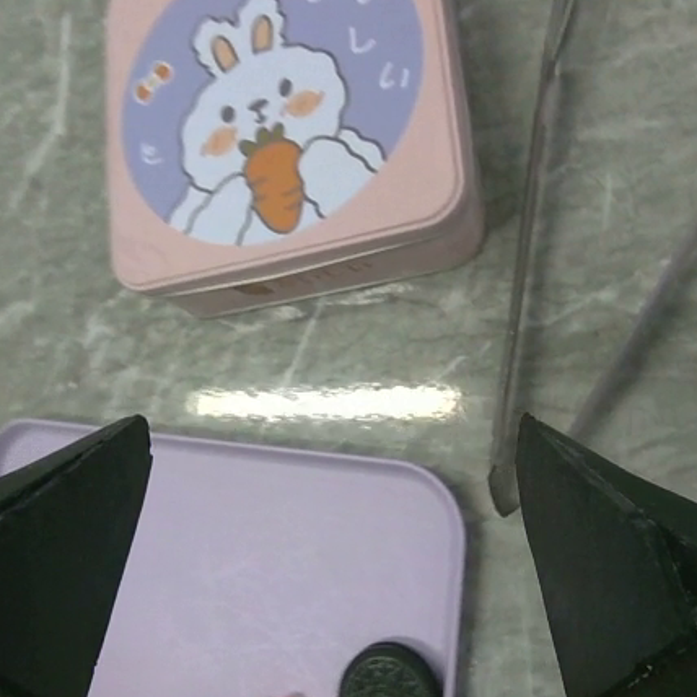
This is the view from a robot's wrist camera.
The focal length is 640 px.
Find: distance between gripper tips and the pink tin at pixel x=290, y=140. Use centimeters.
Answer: 19.3 centimeters
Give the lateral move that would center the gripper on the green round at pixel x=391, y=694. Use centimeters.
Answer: Right by 2.3 centimeters
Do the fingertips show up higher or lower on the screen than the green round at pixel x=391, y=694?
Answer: Higher
